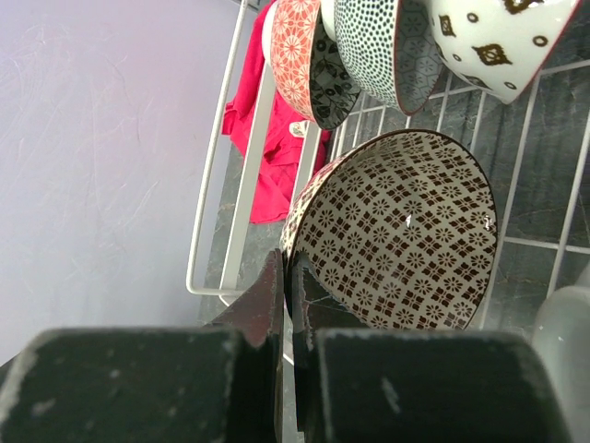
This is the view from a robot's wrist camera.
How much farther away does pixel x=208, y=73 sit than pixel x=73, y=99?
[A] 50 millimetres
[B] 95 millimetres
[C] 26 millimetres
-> B
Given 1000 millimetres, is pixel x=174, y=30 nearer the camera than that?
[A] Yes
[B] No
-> A
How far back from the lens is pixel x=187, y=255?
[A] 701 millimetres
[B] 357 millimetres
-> A
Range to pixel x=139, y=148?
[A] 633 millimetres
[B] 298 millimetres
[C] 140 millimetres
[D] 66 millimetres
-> A
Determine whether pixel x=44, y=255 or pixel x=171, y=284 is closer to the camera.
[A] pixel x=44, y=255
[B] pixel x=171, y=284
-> A
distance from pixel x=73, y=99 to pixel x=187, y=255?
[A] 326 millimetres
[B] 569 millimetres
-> A
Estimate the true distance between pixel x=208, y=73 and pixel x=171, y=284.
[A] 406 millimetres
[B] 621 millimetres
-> A
